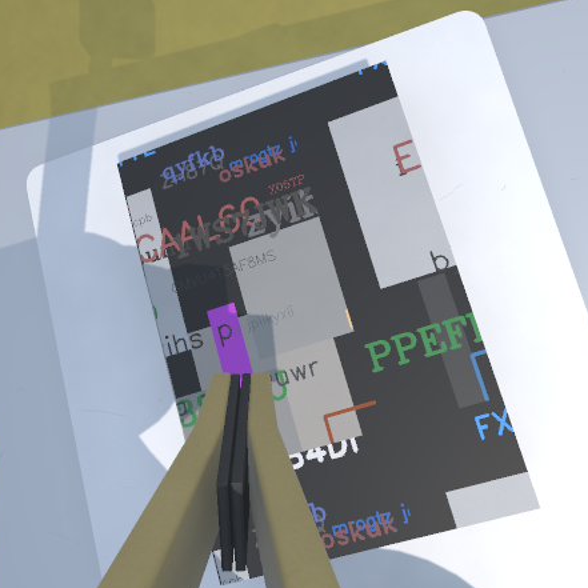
distance the book at (330,311) to point (552,327):
89 millimeters
the book at (330,311) depth:
233 millimeters
range point (422,258) to point (492,390):
54 millimeters
dist point (19,90) to point (366,543):
1369 millimeters
point (566,344) to point (271,227) dist:
125 millimeters
lens-to-point (271,227) distance:
242 millimeters
point (492,390) camera range:
218 millimeters
nearer item, point (366,543) vs point (19,90):
point (366,543)
